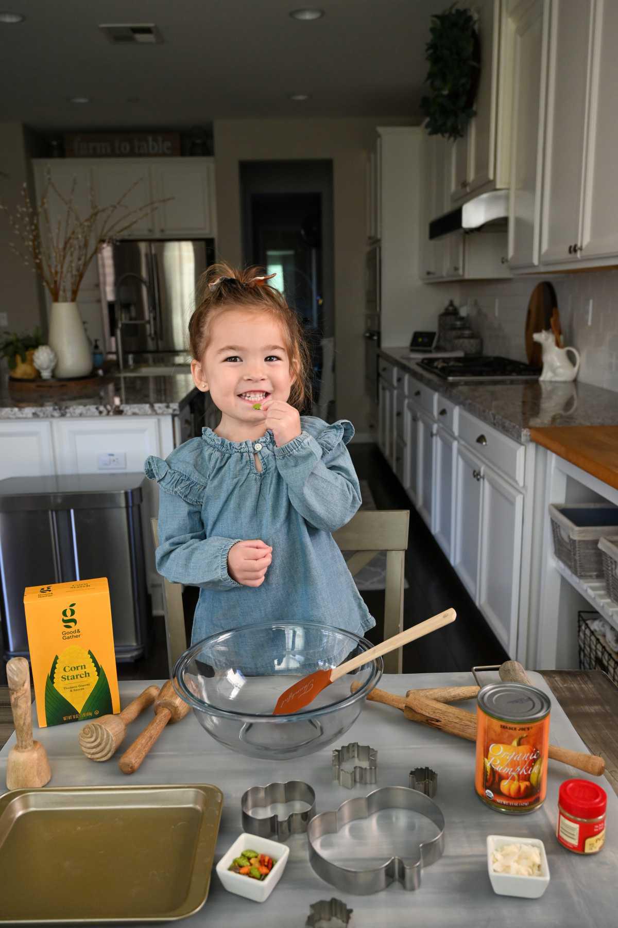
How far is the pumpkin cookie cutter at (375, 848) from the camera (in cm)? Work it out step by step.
Edges: (307, 841), (444, 841)
Actual span across the view: about 12.1 cm
Apparent span = 444 - 307 = 137 px
Focal length: about 760 px
Distance = focal length * actual span / apparent span = 760 * 12.1 / 137 = 67.1 cm
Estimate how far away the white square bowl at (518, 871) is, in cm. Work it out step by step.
Edges: (517, 837), (517, 897)
Actual span across the view: about 5.0 cm
Apparent span = 897 - 837 = 60 px
Distance = focal length * actual span / apparent span = 760 * 5.0 / 60 = 63.3 cm
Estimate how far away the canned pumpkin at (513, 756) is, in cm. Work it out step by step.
Edges: (514, 682), (509, 813)
Actual span across the view: about 12.6 cm
Apparent span = sqrt((514 - 509)^2 + (813 - 682)^2) = 131 px
Distance = focal length * actual span / apparent span = 760 * 12.6 / 131 = 73.1 cm
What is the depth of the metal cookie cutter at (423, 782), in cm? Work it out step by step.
Edges: (427, 766), (427, 796)
Actual span across the view: about 3.0 cm
Apparent span = 796 - 766 = 30 px
Distance = focal length * actual span / apparent span = 760 * 3.0 / 30 = 76.0 cm
